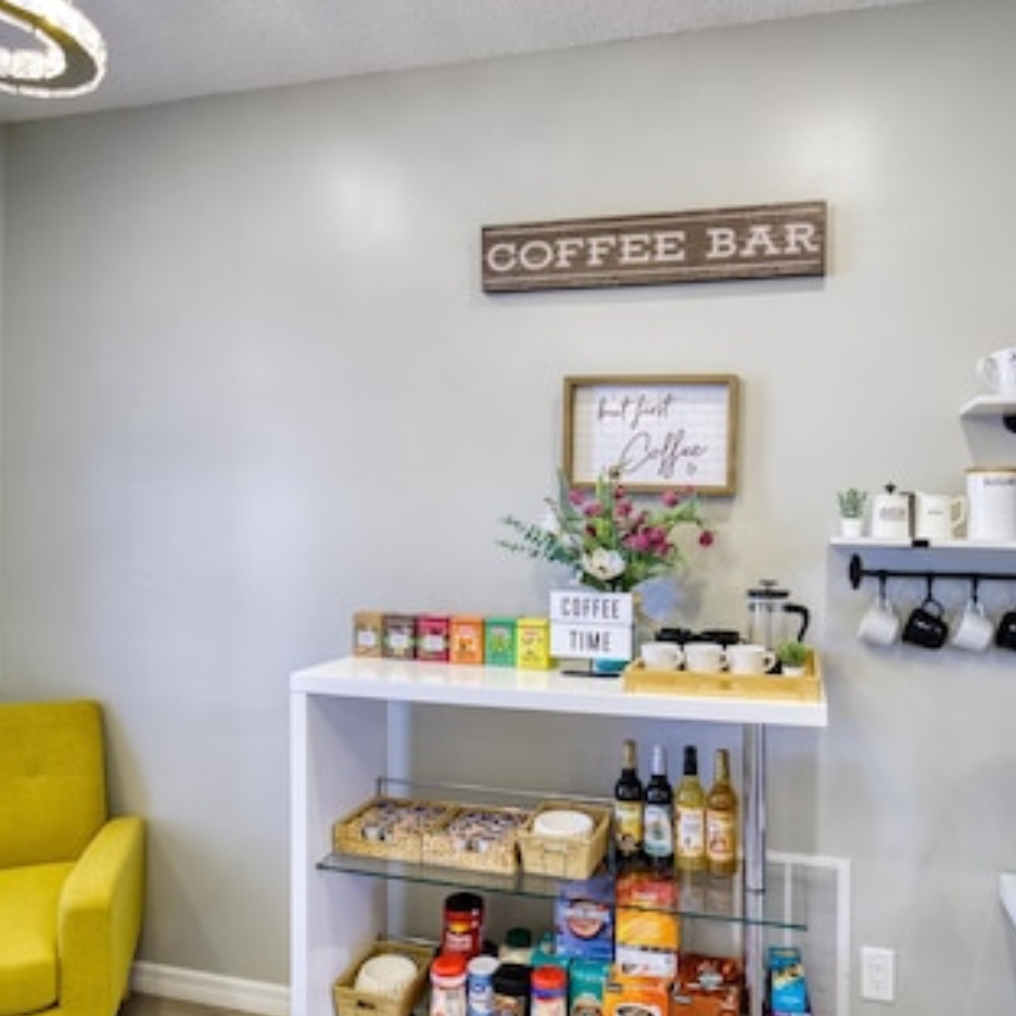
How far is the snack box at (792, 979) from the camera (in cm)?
169.4
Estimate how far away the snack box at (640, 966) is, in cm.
170.8
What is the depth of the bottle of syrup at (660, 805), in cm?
177.0
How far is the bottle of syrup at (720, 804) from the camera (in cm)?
174.2
